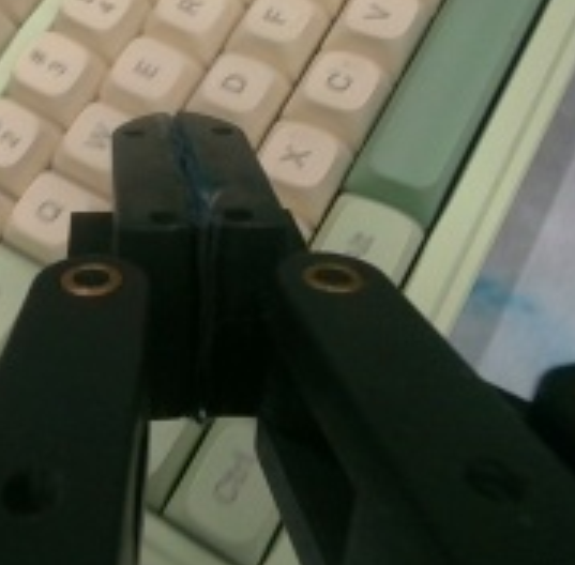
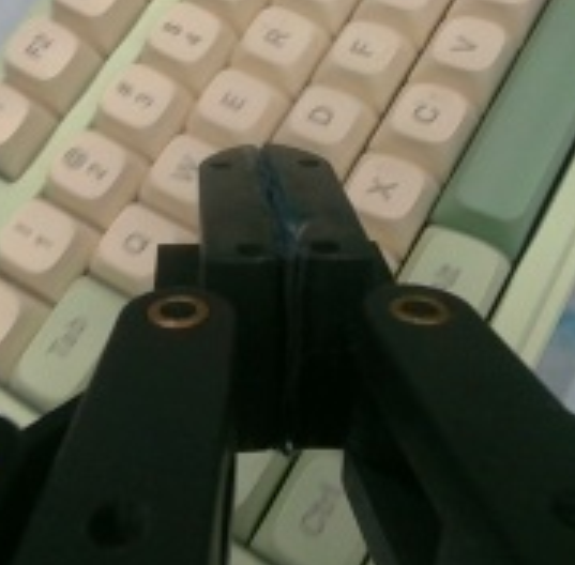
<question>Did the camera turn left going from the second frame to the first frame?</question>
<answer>no</answer>
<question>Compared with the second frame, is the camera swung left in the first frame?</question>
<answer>no</answer>
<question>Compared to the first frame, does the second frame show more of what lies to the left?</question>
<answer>yes</answer>
